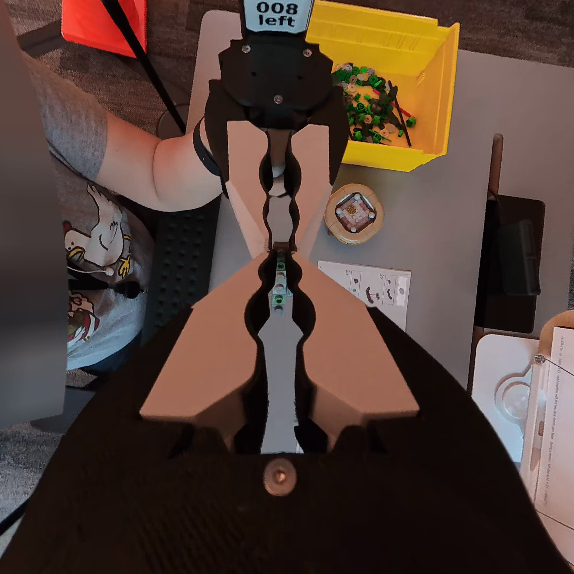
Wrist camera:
1. If I'm looking through this camera, how far away is the spot at pixel x=12, y=483? Use centimetres.
117 cm
2. Am I right that the spot at pixel x=439, y=88 is closer to the camera than the spot at pixel x=262, y=21, or not? True or false?
false
3. In this image, which is closer: the spot at pixel x=520, y=422 or the spot at pixel x=133, y=86?
the spot at pixel x=520, y=422
4. what is distance of the spot at pixel x=150, y=229 to the camera
Use centimetres.
63 cm
5. Depth of the spot at pixel x=357, y=22 from the viewer? Use centimetres.
45 cm
